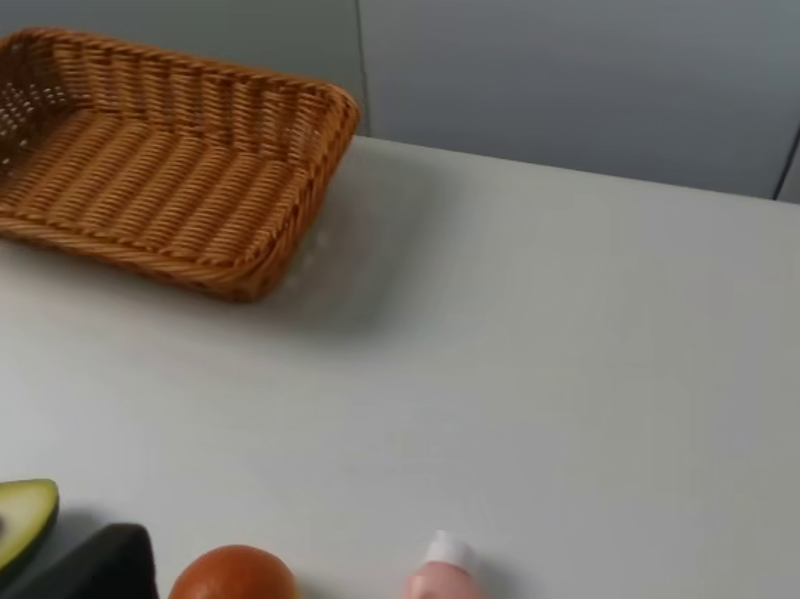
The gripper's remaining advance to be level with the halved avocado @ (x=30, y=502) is 29 cm.
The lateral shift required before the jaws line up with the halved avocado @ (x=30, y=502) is 23 cm left.
